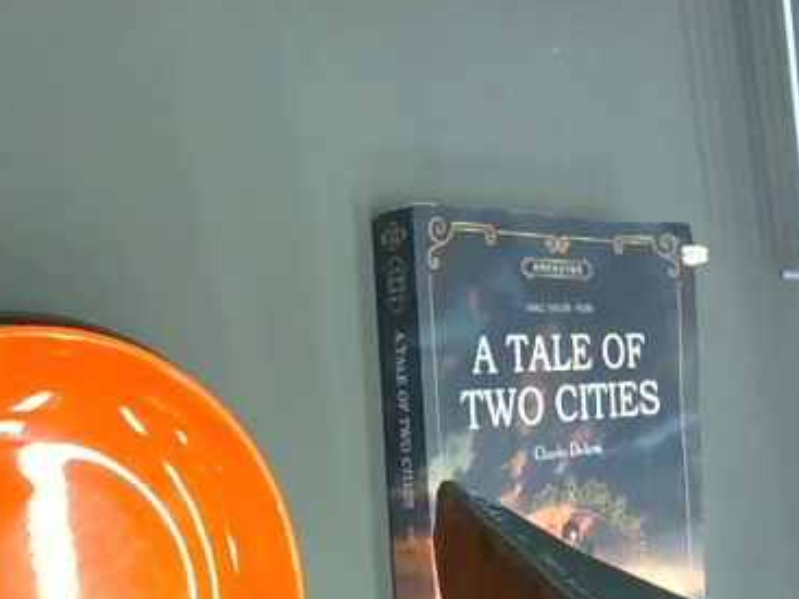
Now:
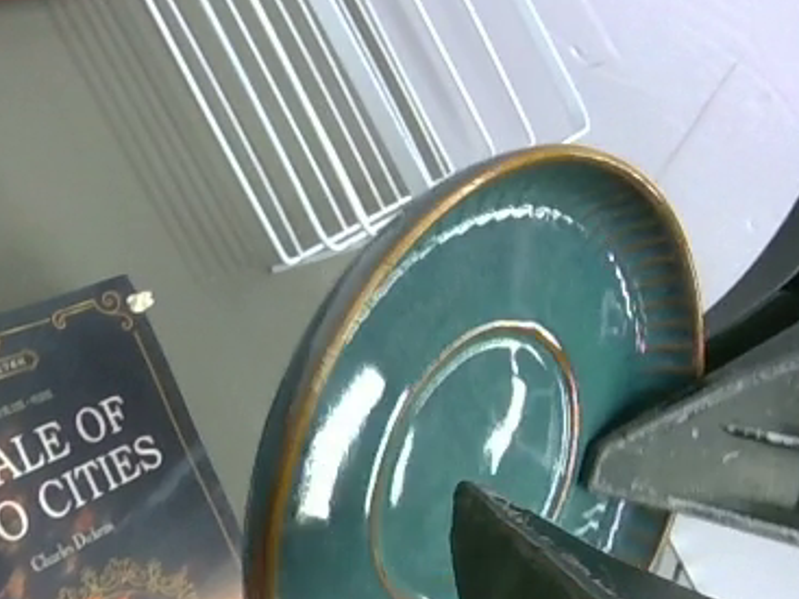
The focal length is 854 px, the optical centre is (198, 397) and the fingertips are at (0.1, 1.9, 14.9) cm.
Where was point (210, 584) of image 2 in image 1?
[658, 542]
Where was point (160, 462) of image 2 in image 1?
[656, 411]
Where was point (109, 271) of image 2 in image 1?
[673, 215]
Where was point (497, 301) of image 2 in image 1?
out of view
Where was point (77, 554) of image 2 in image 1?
[568, 460]
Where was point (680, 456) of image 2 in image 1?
out of view
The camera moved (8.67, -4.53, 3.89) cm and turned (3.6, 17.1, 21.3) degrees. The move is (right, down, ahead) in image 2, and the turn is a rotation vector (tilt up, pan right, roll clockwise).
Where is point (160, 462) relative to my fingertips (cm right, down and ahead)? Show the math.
In image 1: (656, 411)
Lens distortion: small
With the camera's turn undone = (656, 411) rotated by (-3.6, -17.1, -21.3) degrees = (357, 354)
Parallax in x = 357 − 160 = 197 px
Pixels from centre = 357 − 198 = 159 px
Depth = (focal length × move right − pixels from centre × move ahead) ÷ parallax = (854 × 8.67 − 159 × 3.89) ÷ 197 = (7404.18 − 618.51) ÷ 197 = 6785.67 ÷ 197 = 34.4 cm
Right of the camera = (x − centre x) × depth ÷ focal length = (160 − 198) × 34.4 ÷ 854 = -1.5 cm
Down from the camera = (y − centre y) × depth ÷ focal length = (462 − 397) × 34.4 ÷ 854 = 2.6 cm
From the fingertips = (right, down, depth) − fingertips = (-1.5, 2.6, 34.4) − (0.1, 1.9, 14.9) = (-1.6, 0.7, 19.5) cm
Between the fingers? no
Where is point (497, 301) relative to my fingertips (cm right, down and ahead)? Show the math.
In image 1: out of view, so can't triangulate
Depth ≈ 17.8 cm
Right of the camera = (x − centre x) × depth ÷ focal length = (497 − 198) × 17.8 ÷ 854 = 6.2 cm
Down from the camera = (y − centre y) × depth ÷ focal length = (301 − 397) × 17.8 ÷ 854 = -2.0 cm
From the fingertips = (right, down, depth) − fingertips = (6.2, -2.0, 17.8) − (0.1, 1.9, 14.9) = (6.1, -3.9, 2.9) cm
Between the fingers? no
